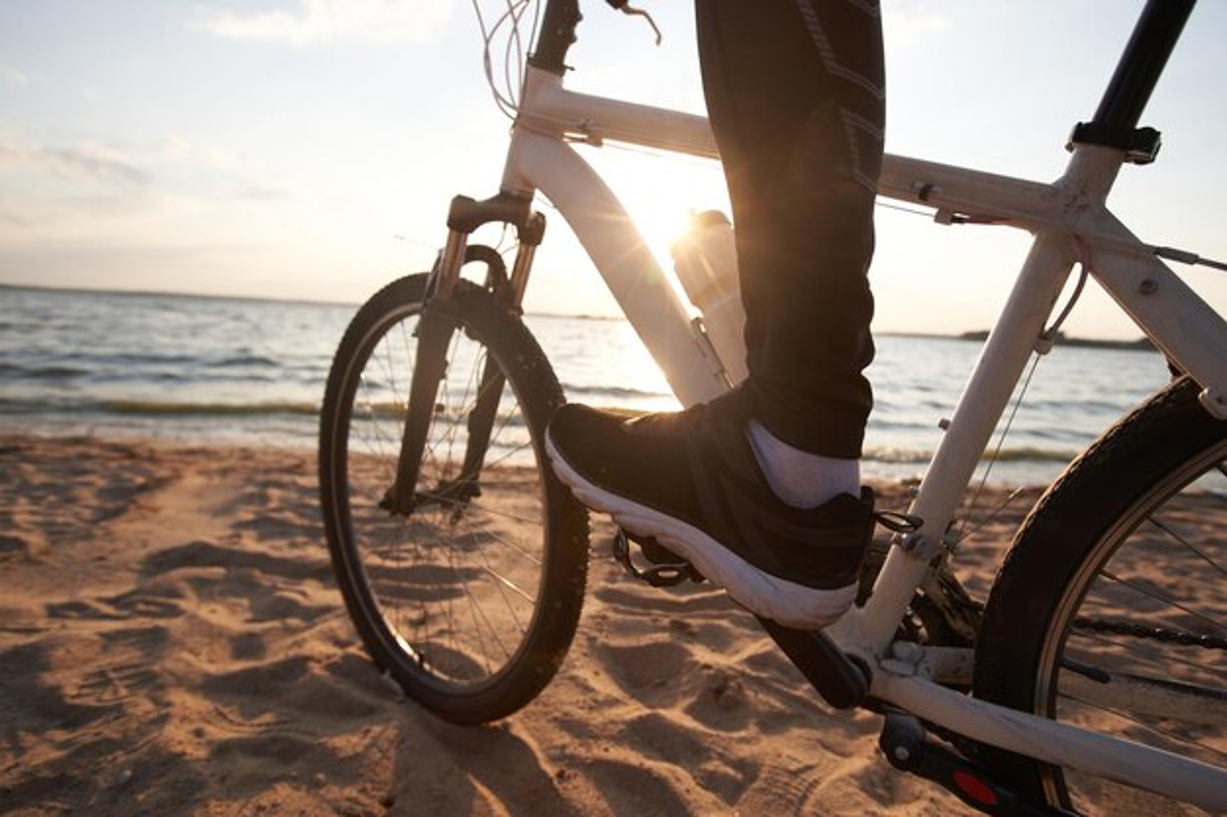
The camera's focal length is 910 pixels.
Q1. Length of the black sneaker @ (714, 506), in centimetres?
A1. 28.8

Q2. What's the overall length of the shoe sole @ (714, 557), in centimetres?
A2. 27.7

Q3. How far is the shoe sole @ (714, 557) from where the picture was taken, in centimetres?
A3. 76.7

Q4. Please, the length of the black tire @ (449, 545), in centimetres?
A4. 67.6

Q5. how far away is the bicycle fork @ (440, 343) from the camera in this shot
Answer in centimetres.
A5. 113.8

